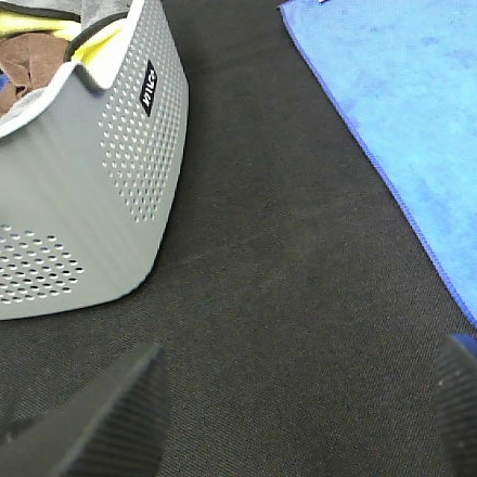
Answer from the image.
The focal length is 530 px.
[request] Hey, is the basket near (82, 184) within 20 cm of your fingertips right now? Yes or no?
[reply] no
